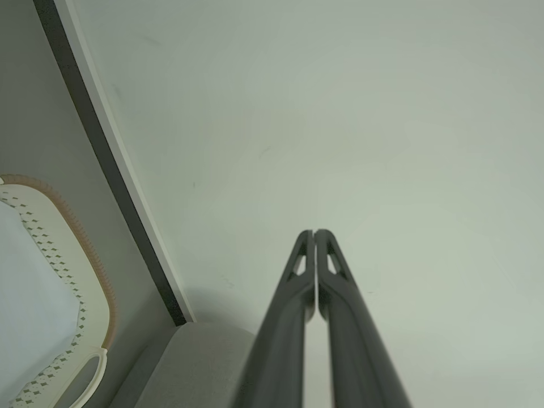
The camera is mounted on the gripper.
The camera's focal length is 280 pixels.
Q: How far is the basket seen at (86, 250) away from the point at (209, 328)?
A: ~15.5 in.
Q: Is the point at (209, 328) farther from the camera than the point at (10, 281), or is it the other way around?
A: The point at (209, 328).
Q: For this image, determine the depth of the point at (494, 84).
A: ~17.5 in.
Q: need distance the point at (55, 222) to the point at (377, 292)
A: ~27.5 in.
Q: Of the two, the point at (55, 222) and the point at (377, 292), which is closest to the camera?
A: The point at (55, 222).
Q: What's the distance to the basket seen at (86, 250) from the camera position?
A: ~17.3 in.
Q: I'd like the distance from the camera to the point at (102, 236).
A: ~26.0 in.
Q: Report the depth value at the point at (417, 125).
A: ~19.8 in.
